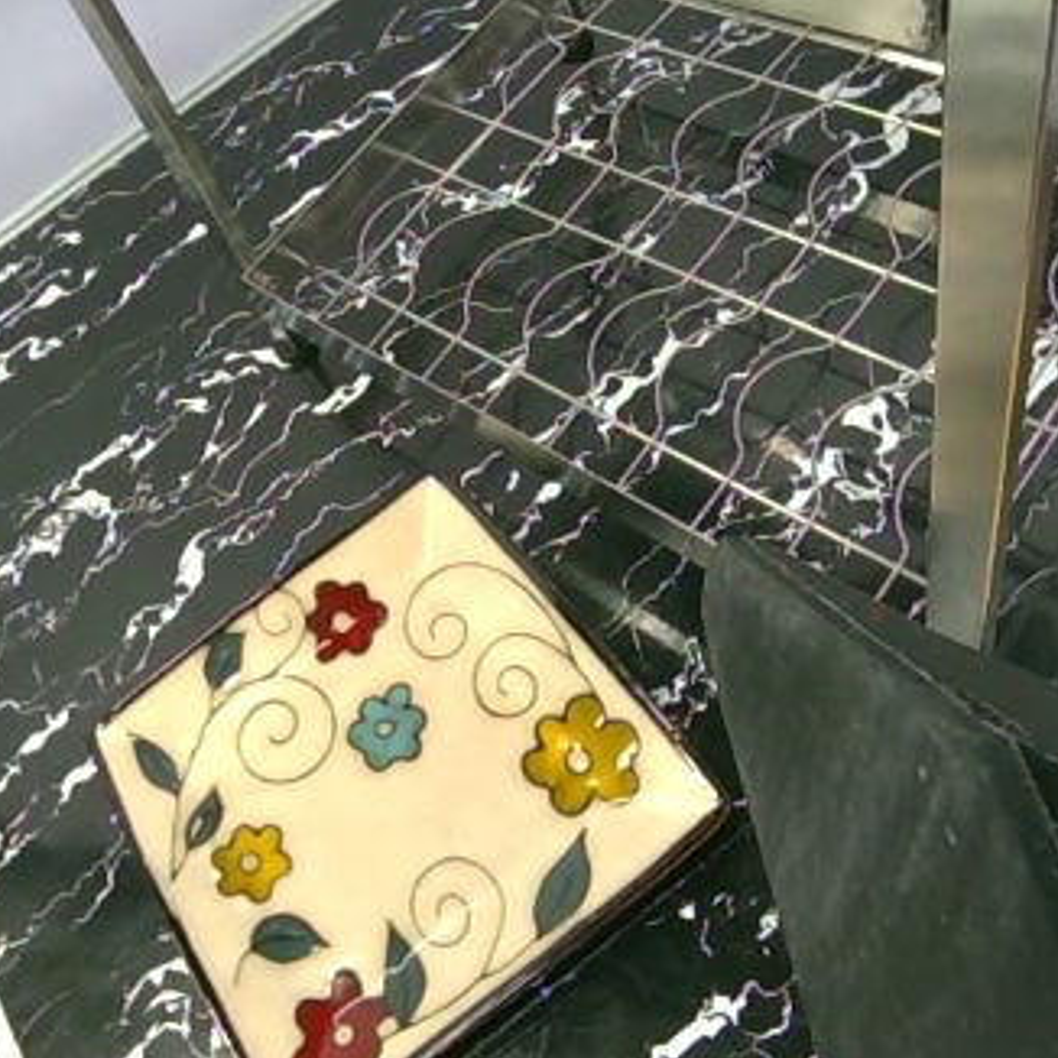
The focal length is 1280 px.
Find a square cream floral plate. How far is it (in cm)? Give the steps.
Location: (391, 790)
Edges: (189, 948), (587, 646)
Size in the image = sqrt((587 - 189)**2 + (948 - 646)**2) = 500 px
Actual size ~ 20.3 cm
Depth = focal length * actual size / size in the image = 1280 * 20.3 / 500 = 52.0 cm
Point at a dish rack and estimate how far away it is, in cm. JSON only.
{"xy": [774, 222], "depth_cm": 64.5}
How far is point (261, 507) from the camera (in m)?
0.655
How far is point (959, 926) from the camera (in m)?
0.087
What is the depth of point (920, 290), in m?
0.594
